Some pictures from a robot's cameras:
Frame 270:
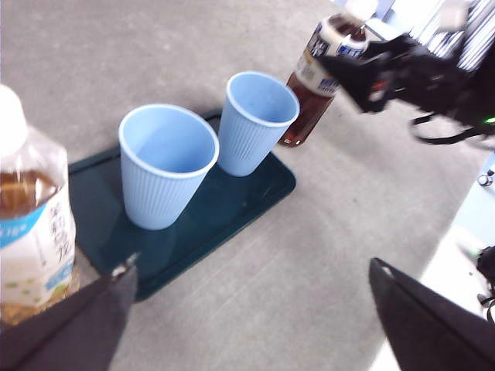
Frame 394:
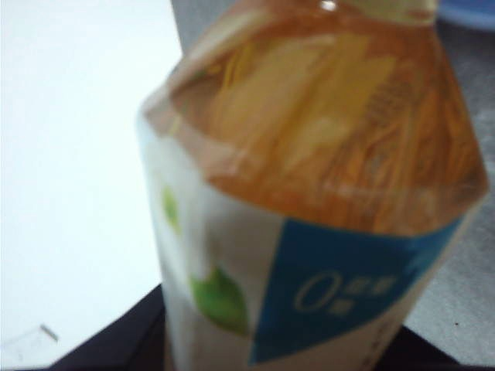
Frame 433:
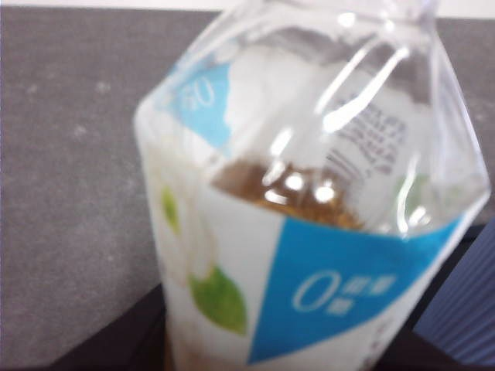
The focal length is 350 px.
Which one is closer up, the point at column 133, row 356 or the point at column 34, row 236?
the point at column 133, row 356
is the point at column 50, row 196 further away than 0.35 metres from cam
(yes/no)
no
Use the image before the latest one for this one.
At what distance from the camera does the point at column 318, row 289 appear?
0.104 metres
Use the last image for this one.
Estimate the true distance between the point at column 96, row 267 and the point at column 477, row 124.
0.438 metres
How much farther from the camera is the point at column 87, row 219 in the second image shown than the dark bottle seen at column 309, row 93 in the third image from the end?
0.220 metres
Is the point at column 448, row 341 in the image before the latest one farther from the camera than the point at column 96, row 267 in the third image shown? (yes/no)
yes
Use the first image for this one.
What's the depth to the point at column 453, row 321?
0.079 metres
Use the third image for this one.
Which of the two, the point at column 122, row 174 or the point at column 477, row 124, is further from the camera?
the point at column 477, row 124
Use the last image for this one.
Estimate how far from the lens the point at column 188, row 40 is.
0.478 metres
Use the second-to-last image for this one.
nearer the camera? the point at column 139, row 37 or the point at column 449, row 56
the point at column 449, row 56
